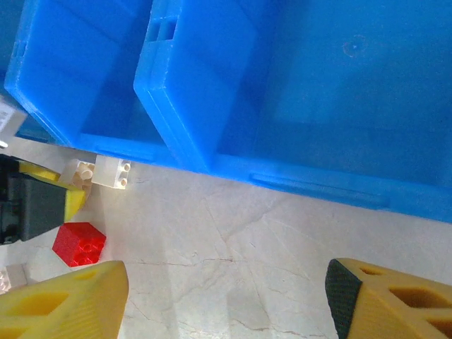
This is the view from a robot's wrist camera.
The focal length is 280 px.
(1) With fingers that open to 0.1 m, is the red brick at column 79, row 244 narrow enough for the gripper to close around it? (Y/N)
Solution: Y
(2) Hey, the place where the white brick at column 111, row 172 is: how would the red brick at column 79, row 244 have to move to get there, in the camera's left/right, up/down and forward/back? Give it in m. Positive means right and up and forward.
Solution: +0.026, +0.071, +0.014
